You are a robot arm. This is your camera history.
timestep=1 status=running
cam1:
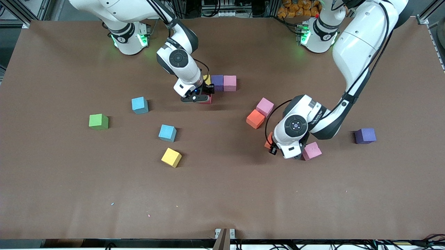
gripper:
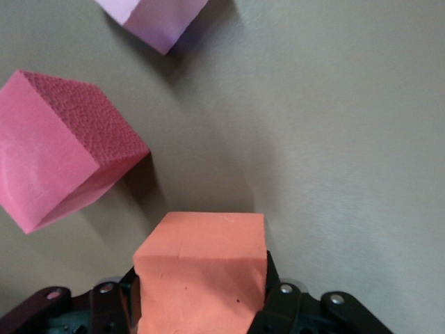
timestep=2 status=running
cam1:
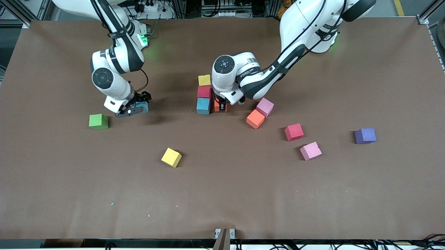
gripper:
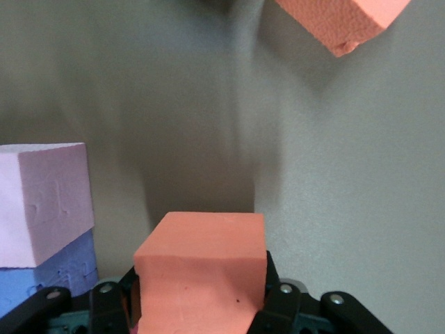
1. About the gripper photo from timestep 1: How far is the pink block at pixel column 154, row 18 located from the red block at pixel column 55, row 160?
My estimate is 8.4 centimetres.
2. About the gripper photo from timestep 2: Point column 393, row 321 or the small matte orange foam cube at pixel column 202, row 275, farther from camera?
Point column 393, row 321, it's more distant.
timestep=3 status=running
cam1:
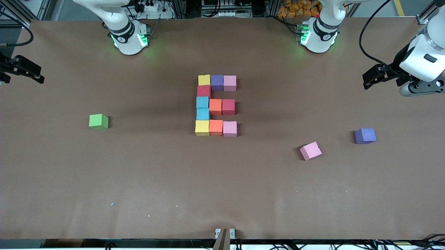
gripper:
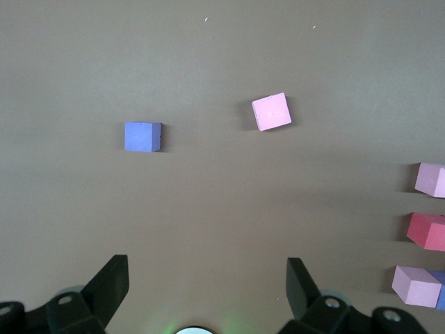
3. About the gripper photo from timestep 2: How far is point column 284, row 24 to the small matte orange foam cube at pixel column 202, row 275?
About 15.2 centimetres, straight-line.
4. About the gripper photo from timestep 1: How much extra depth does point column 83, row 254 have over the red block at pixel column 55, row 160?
Estimated 7.9 centimetres.
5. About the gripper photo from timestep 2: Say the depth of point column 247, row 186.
Point column 247, row 186 sits about 18.6 centimetres away.
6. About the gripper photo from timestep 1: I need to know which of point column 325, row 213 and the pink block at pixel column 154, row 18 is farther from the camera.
Point column 325, row 213 is further away.
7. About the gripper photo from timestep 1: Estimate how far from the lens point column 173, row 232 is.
Somewhere near 14.1 centimetres.
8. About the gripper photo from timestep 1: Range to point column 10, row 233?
Point column 10, row 233 sits about 21.4 centimetres away.
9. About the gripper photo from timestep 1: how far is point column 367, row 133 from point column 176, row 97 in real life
Estimated: 12.4 centimetres.
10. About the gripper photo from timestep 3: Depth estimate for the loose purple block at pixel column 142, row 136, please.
It's 55.5 centimetres away.
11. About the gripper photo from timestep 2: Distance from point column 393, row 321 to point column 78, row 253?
~23.4 centimetres
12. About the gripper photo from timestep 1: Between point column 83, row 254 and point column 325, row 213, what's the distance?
It's about 18.4 centimetres.
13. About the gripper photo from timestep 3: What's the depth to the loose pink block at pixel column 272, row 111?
Around 52.3 centimetres.
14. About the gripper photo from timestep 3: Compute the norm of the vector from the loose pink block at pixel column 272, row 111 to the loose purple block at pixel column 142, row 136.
That's roughly 26.8 centimetres.
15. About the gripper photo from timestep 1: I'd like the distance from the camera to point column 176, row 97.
Somewhere near 17.8 centimetres.
